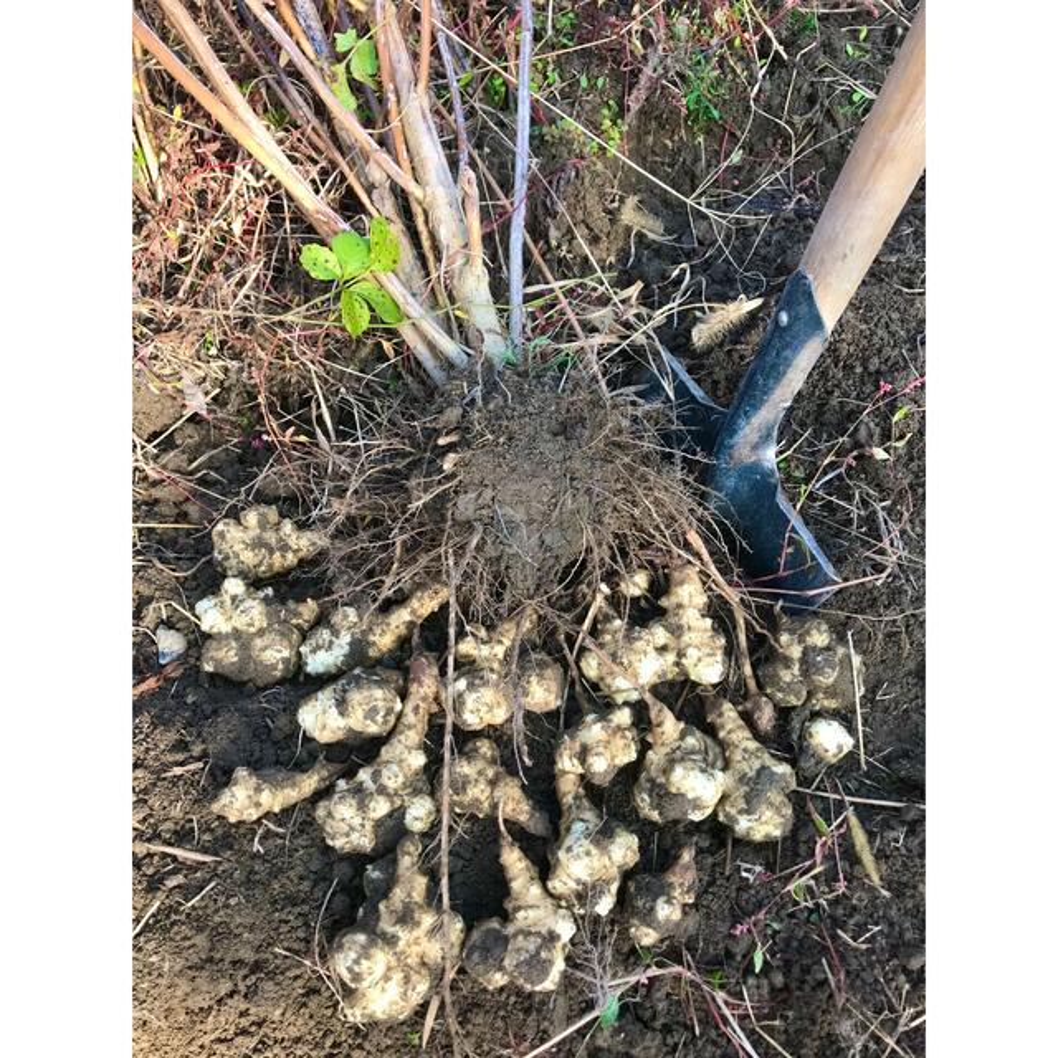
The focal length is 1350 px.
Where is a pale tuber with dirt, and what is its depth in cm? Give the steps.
Location: (587, 852)
Opposite edges: (576, 776), (597, 913)
Span in the image = sqrt((597 - 576)^2 + (913 - 776)^2) = 139 px
True span ≈ 9.6 cm
Distance from the camera = focal length * true span / span in the image = 1350 * 9.6 / 139 = 93.2 cm
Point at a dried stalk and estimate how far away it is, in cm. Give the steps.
Location: (291, 182)
Opposite edges: (136, 14), (457, 367)
Span in the image = sqrt((457 - 136)^2 + (367 - 14)^2) = 477 px
True span ≈ 33.2 cm
Distance from the camera = focal length * true span / span in the image = 1350 * 33.2 / 477 = 94.0 cm
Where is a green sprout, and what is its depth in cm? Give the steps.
Location: (354, 273)
Opposite edges: (344, 232), (369, 324)
Span in the image = sqrt((369 - 344)^2 + (324 - 232)^2) = 95 px
True span ≈ 6.9 cm
Distance from the camera = focal length * true span / span in the image = 1350 * 6.9 / 95 = 98.1 cm
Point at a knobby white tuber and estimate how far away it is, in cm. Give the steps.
Location: (389, 777)
Opposite edges: (347, 853), (435, 660)
Span in the image = sqrt((435 - 347)^2 + (853 - 660)^2) = 212 px
True span ≈ 15.0 cm
Distance from the camera = focal length * true span / span in the image = 1350 * 15.0 / 212 = 95.5 cm
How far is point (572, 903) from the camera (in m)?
0.937
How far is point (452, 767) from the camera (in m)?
0.958
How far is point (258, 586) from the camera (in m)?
1.028
